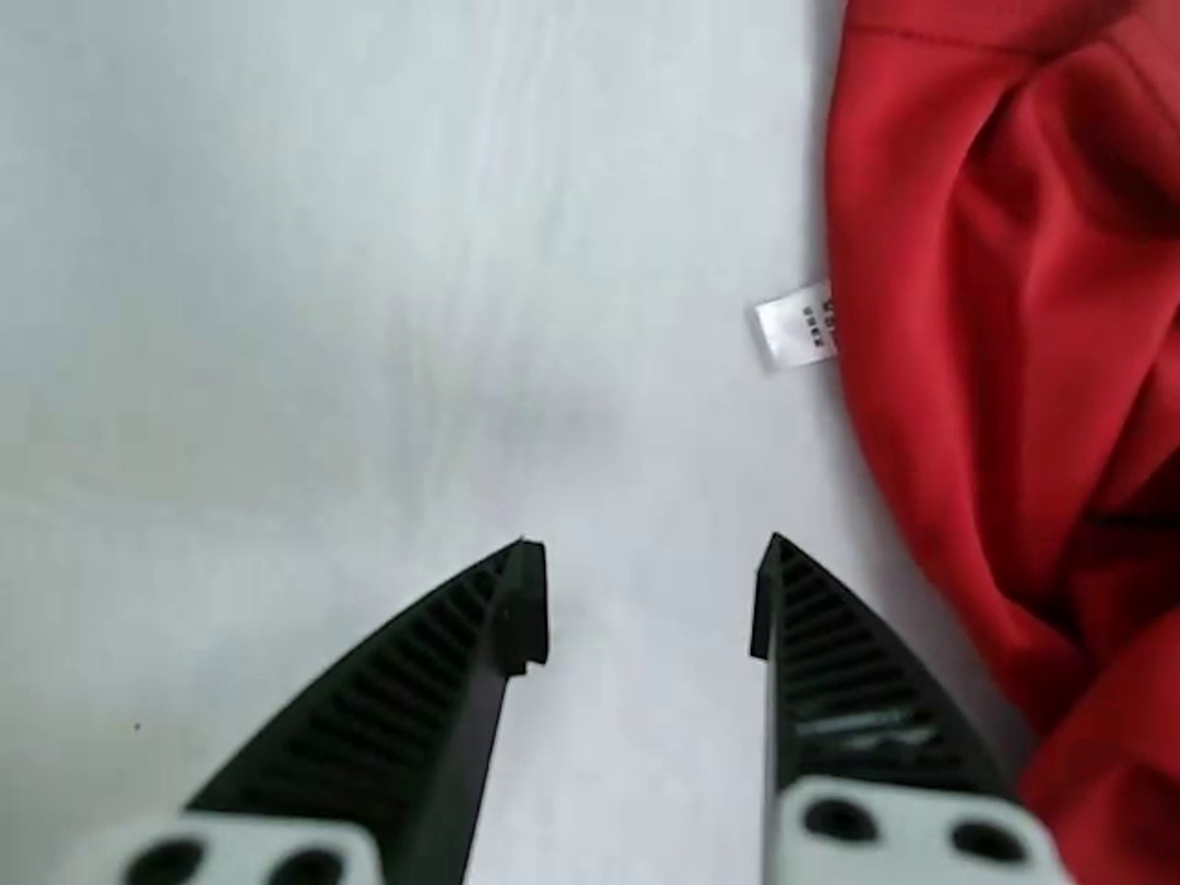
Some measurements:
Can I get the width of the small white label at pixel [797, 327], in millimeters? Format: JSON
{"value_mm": 17}

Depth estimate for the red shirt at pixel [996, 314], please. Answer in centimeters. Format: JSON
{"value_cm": 17.5}

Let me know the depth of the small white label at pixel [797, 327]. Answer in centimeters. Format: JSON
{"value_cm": 17.8}

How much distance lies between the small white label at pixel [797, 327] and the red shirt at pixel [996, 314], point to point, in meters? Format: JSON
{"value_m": 0.041}

